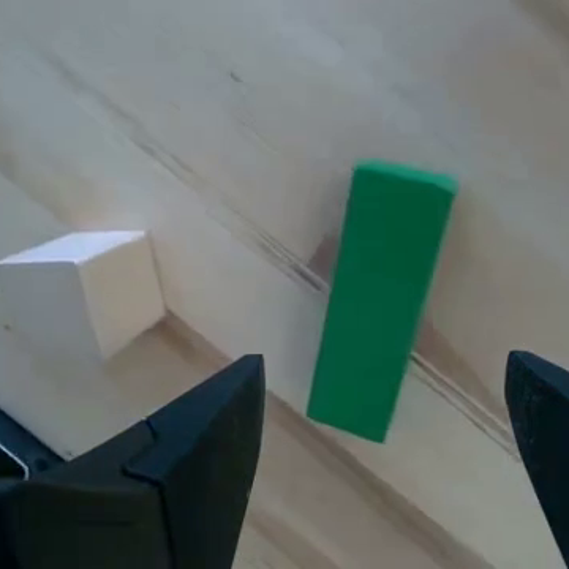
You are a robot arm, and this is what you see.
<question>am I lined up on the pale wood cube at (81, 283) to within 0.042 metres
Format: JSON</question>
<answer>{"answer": false}</answer>
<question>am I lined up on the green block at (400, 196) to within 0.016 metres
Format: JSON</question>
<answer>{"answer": false}</answer>
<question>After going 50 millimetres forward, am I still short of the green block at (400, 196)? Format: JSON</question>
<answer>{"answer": false}</answer>
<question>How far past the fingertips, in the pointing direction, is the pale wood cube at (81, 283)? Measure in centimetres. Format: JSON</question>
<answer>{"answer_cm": 3.5}</answer>
